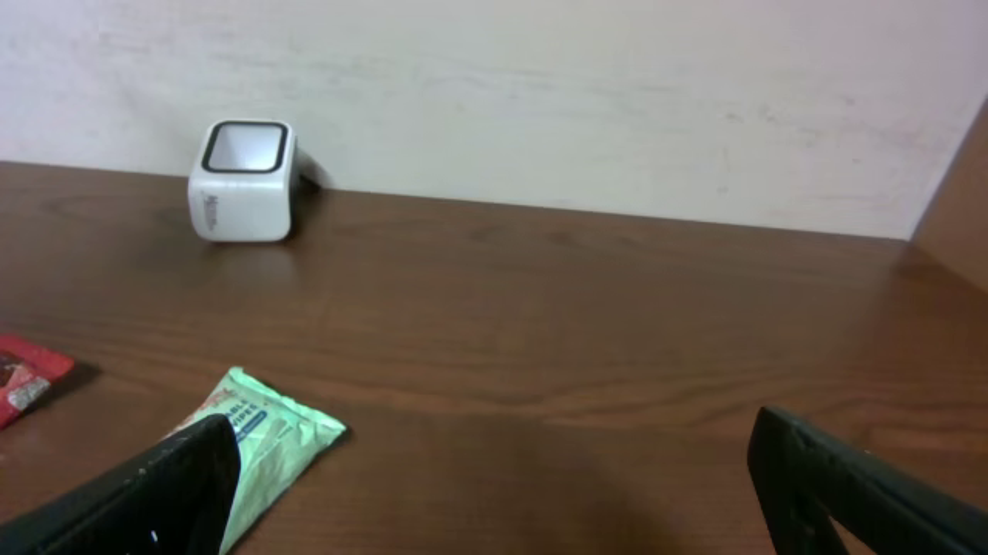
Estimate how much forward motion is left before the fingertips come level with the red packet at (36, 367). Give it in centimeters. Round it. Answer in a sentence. Along the gripper's pointing direction, the red packet at (36, 367) lies ahead of the fingertips by 17 centimeters.
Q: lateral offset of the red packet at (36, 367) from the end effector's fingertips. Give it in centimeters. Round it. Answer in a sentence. To line the gripper up with the red packet at (36, 367), it needs to move 26 centimeters left.
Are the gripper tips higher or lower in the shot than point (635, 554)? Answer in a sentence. In the shot, the gripper tips appear higher than point (635, 554).
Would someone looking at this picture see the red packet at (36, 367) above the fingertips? Yes.
